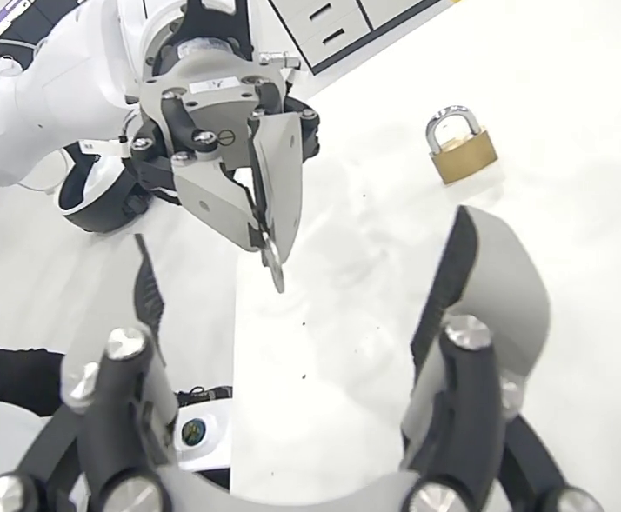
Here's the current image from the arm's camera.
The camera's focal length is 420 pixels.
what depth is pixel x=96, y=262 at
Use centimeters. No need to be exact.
About 218cm.
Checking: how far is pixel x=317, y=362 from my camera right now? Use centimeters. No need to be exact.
About 31cm.
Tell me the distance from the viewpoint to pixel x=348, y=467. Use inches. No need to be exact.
About 10in.
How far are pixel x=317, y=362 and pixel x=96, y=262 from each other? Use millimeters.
About 2192mm.
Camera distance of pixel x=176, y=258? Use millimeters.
About 1931mm.
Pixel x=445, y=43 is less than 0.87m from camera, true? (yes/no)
Yes.
